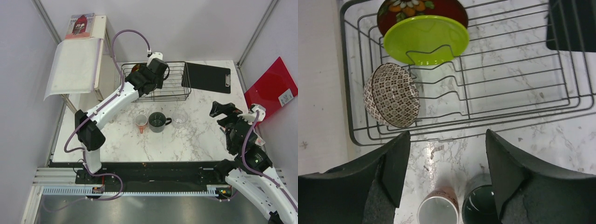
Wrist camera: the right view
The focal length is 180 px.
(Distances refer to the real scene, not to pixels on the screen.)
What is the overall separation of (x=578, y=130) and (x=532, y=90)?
119mm

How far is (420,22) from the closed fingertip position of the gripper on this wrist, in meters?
0.193

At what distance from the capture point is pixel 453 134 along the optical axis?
386mm

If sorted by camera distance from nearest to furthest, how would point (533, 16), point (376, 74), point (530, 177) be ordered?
point (530, 177), point (376, 74), point (533, 16)

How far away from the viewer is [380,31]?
0.297m

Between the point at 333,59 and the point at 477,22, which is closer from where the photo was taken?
the point at 333,59

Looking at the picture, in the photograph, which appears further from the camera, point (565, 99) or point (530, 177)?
point (565, 99)

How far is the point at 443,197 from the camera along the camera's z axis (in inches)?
11.52

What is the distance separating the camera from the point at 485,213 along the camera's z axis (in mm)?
356

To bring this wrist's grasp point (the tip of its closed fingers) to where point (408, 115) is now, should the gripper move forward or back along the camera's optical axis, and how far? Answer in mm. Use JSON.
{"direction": "forward", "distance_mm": 210}

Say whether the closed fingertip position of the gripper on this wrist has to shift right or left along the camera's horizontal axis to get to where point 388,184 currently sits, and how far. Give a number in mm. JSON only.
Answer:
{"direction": "left", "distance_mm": 30}

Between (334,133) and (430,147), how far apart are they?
0.618ft

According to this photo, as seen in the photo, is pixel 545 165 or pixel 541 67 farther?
pixel 541 67

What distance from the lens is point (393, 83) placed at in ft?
1.157

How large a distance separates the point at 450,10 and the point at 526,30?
20.2cm

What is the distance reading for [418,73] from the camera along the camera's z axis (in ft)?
1.328

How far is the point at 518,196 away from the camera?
0.261ft

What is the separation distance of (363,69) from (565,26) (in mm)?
448

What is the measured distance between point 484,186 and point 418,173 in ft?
0.521

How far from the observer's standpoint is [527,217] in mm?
74

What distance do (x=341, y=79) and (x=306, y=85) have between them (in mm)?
77

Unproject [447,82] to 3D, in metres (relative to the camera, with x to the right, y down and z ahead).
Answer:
(-0.004, -0.065, 0.396)

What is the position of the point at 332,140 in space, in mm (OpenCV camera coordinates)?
(-226, 55, 347)

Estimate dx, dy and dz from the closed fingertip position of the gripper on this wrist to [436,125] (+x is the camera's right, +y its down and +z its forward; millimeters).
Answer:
(-26, 8, 242)

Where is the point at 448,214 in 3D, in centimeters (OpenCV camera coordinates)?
(-0.1, 18.3, 32.7)

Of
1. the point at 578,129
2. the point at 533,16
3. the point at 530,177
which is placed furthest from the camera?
the point at 533,16

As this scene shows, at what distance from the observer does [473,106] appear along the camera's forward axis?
1.264ft
